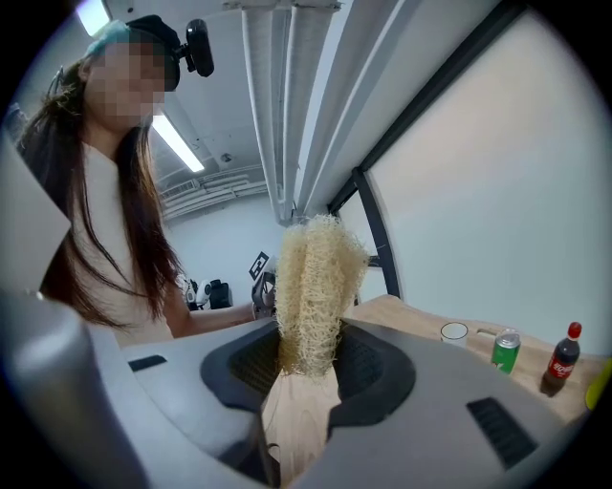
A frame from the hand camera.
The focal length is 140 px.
Between the point at x=306, y=311 and the point at x=243, y=257, the nearer to the camera turns out to be the point at x=306, y=311.
Comparing how far the point at x=264, y=205 and the point at x=382, y=187 are from the camera, the nearer is the point at x=382, y=187.
The picture puts the point at x=220, y=225 at a depth of two hundred fifty-six centimetres.
Measured point to point, the point at x=243, y=257 and the point at x=264, y=205 are one hundred ten centimetres apart.
Measured from the camera, the point at x=317, y=212 is two hundred eighteen centimetres away.
The point at x=385, y=286 has a depth from the camera of one hundred nineteen centimetres.
